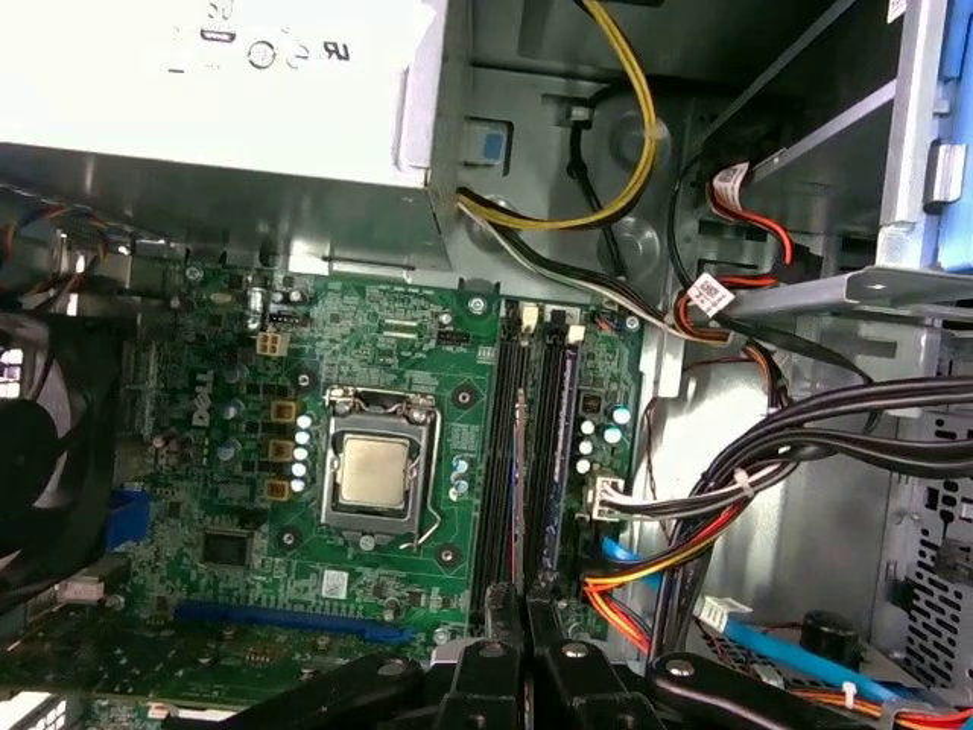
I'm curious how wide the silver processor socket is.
5.1 cm
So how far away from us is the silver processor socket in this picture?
27.7 cm
